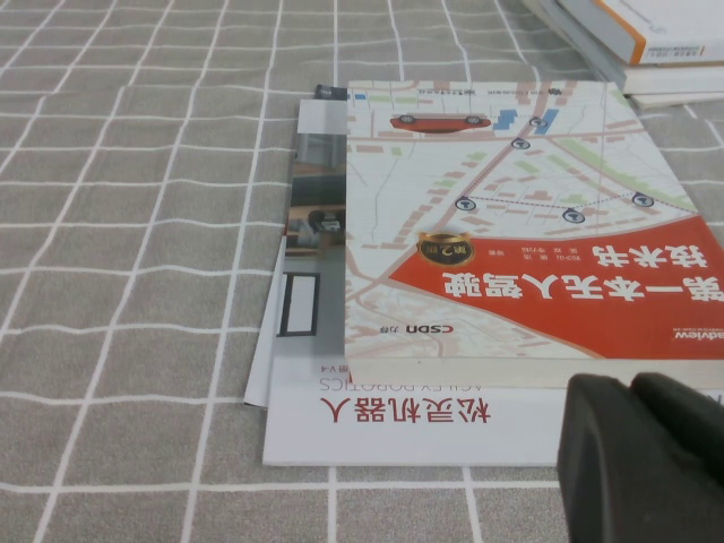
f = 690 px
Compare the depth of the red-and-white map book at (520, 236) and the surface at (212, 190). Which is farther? The surface at (212, 190).
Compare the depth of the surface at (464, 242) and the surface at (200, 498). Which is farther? The surface at (464, 242).
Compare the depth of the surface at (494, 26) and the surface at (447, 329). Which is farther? The surface at (494, 26).
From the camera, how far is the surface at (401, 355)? 27 centimeters.
